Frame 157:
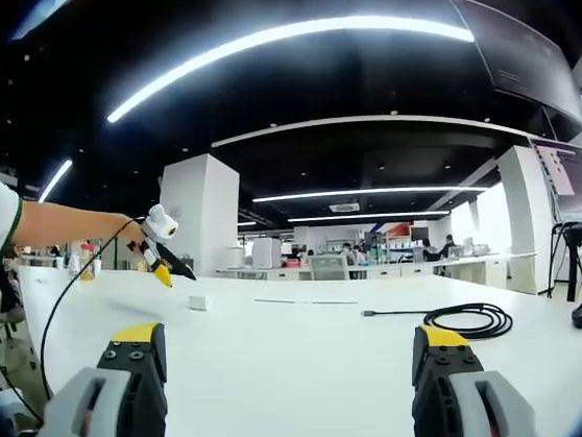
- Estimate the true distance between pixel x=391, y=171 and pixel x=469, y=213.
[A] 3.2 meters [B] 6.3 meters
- A
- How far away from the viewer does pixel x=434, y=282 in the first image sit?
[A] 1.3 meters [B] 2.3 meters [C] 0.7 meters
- C
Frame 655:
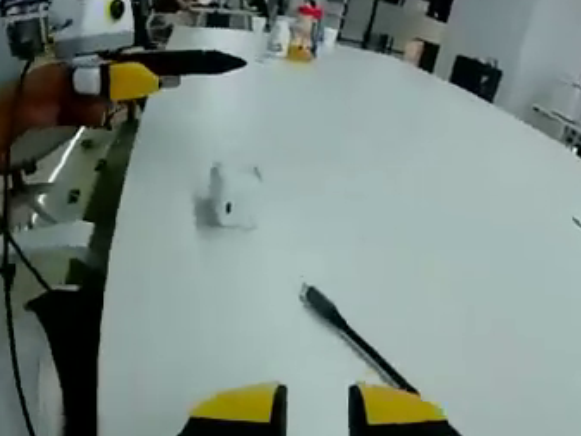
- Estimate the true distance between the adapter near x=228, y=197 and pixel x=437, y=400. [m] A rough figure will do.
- 0.2 meters.
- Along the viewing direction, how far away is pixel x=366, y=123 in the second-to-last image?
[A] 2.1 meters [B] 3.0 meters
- B
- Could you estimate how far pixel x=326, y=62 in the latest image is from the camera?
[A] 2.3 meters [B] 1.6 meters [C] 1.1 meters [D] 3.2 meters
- C
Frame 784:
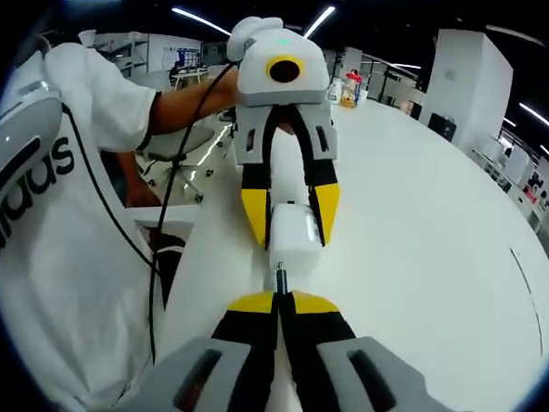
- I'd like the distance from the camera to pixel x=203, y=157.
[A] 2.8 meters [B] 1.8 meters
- B
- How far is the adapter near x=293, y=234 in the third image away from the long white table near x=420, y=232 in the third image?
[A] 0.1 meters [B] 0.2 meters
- B
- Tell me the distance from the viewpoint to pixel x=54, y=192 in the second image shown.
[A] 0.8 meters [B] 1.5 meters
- B
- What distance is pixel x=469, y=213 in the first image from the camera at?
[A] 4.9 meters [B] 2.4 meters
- A
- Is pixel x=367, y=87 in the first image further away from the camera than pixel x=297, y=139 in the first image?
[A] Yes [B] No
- B
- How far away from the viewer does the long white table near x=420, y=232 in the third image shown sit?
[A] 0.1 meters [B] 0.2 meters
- B
